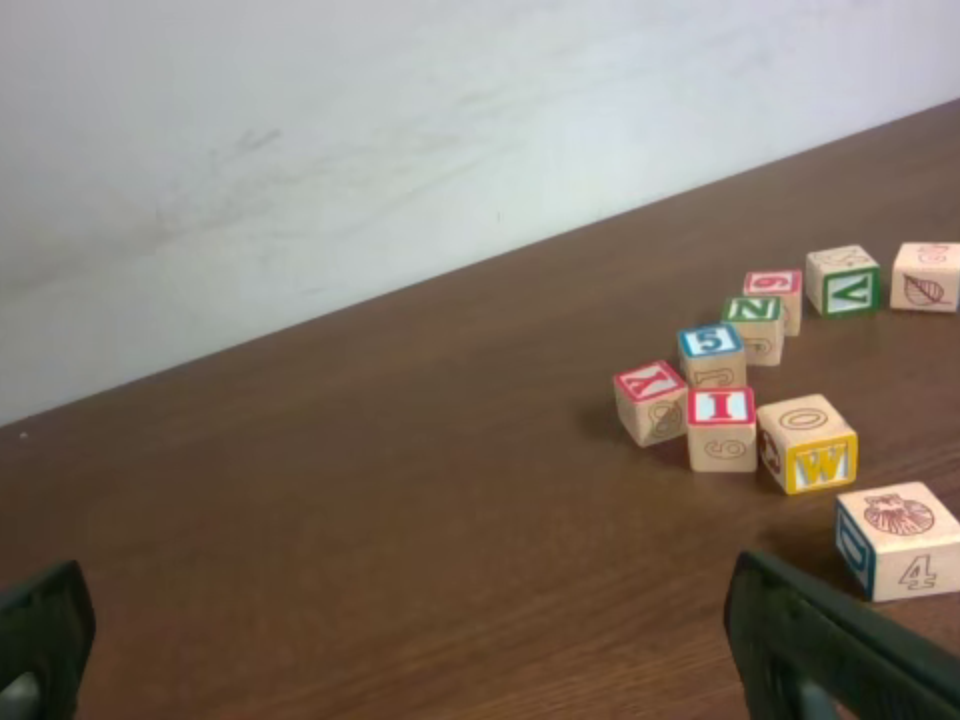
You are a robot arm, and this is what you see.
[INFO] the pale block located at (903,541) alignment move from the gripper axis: right 17.8 cm; down 8.9 cm
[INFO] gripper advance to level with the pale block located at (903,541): 11.0 cm
